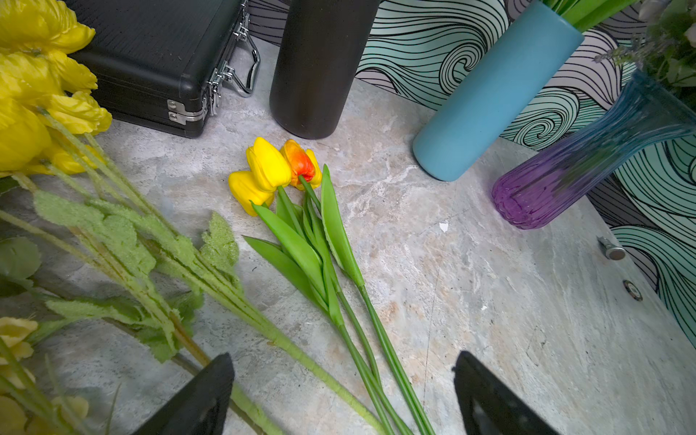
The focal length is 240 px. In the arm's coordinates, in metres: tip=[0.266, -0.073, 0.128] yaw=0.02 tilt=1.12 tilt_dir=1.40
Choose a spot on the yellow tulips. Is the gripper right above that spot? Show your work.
Yellow tulips: pixel (267, 166)
Spot straight below the gripper: (284, 384)
Gap right in the image ~ -0.047 m
Gap up in the image ~ 0.151 m
Image right, in the arm's axes = (cos(yaw), sin(yaw)) = (cos(0.02), sin(0.02)) = (1.000, 0.020)
Image up, in the arm's axes = (-sin(yaw), cos(yaw)) = (-0.020, 1.000)
Move = gap right * image right + gap up * image up = -0.047 * (1.000, 0.020) + 0.151 * (-0.020, 1.000) = (-0.050, 0.150) m
Target = tip + move = (0.266, -0.073) + (-0.050, 0.150) = (0.216, 0.077) m
Distance to move = sqrt((-0.050)**2 + 0.150**2) = 0.158 m
Lined up (within 0.02 m)? 0.158 >= 0.02, so no
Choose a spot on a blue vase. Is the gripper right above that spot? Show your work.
Blue vase: pixel (489, 98)
Spot straight below the gripper: (284, 384)
Gap right in the image ~ 0.203 m
Gap up in the image ~ 0.292 m
Image right, in the arm's axes = (cos(yaw), sin(yaw)) = (cos(0.02), sin(0.02)) = (1.000, 0.020)
Image up, in the arm's axes = (-sin(yaw), cos(yaw)) = (-0.020, 1.000)
Move = gap right * image right + gap up * image up = 0.203 * (1.000, 0.020) + 0.292 * (-0.020, 1.000) = (0.197, 0.296) m
Target = tip + move = (0.266, -0.073) + (0.197, 0.296) = (0.463, 0.223) m
Distance to move = sqrt(0.197**2 + 0.296**2) = 0.356 m
Lined up (within 0.02 m)? 0.356 >= 0.02, so no
